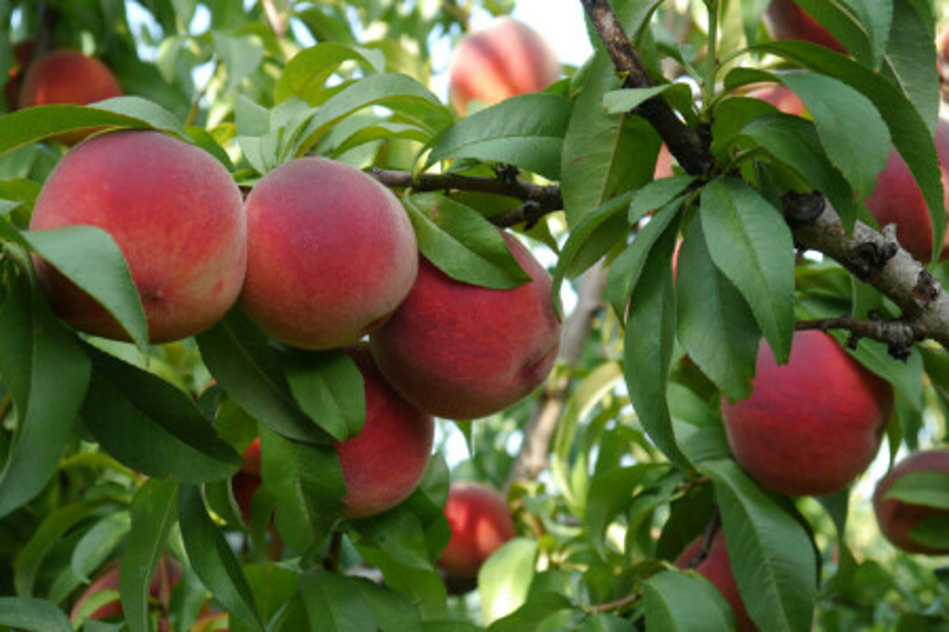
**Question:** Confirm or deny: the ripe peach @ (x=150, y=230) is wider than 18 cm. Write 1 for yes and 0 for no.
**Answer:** 0

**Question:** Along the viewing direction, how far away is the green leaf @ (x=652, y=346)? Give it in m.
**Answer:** The green leaf @ (x=652, y=346) sits about 0.635 m away.

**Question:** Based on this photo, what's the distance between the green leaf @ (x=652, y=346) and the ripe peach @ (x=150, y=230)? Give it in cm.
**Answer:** Just about 19.1 cm.

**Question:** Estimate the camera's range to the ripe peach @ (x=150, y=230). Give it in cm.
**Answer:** The depth is 56.5 cm.

